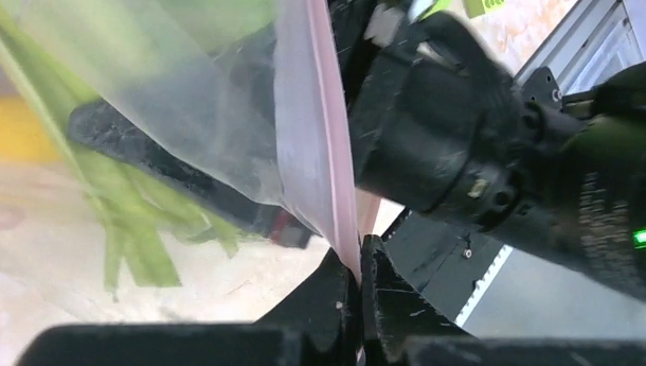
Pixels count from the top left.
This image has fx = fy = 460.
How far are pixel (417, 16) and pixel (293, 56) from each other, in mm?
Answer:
My estimate is 39 mm.
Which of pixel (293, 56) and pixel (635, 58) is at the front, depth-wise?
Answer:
Pixel (293, 56) is nearer the lens.
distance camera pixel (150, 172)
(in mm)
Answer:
184 mm or so.
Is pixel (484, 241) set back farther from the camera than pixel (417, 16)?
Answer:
yes
